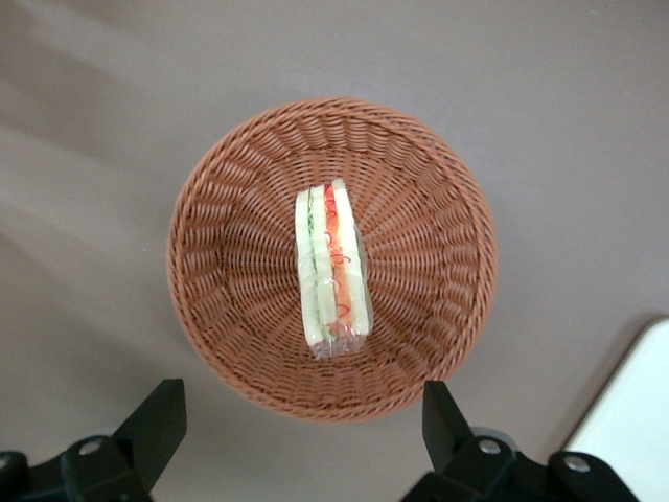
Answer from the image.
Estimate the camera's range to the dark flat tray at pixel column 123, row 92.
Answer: not in view
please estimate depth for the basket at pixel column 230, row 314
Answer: 40.8 cm
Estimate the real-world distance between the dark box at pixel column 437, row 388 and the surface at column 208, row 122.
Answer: dark box not visible
